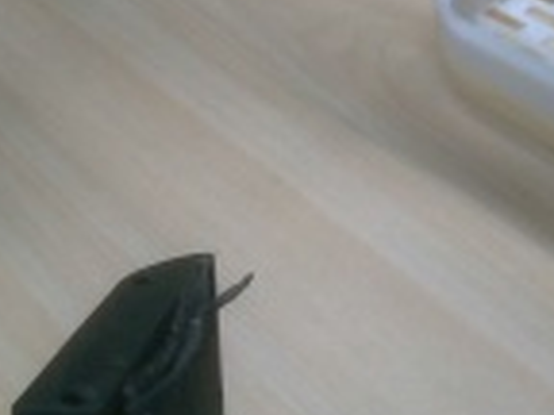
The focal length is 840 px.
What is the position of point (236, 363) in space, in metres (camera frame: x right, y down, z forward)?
(-0.011, 0.044, 0.235)

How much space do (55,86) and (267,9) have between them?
0.284ft

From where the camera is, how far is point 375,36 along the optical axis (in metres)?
0.314

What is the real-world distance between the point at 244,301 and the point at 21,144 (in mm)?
118

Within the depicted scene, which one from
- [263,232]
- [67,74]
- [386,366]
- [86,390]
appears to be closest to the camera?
[86,390]

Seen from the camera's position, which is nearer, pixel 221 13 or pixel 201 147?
pixel 201 147

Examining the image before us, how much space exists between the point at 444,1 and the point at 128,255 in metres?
0.132

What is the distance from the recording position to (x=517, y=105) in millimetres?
261

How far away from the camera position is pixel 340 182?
27.0 cm

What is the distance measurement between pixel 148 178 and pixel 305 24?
0.089 meters

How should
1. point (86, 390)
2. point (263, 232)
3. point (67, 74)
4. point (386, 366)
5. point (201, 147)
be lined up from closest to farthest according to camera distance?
point (86, 390), point (386, 366), point (263, 232), point (201, 147), point (67, 74)

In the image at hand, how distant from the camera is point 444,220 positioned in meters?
0.251

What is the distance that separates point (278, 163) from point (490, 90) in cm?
7.3

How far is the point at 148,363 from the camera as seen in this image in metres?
0.078

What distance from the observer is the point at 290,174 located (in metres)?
0.277

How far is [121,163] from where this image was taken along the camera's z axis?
29.8cm

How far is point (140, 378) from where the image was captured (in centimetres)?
7.6

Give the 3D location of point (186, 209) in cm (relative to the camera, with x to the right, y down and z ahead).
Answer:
(-2.8, 0.1, 27.8)

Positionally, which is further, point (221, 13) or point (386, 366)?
point (221, 13)

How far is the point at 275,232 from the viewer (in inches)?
10.35

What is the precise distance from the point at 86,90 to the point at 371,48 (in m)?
0.108

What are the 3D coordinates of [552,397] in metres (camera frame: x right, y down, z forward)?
(0.070, 0.049, 0.205)

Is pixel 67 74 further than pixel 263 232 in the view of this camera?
Yes
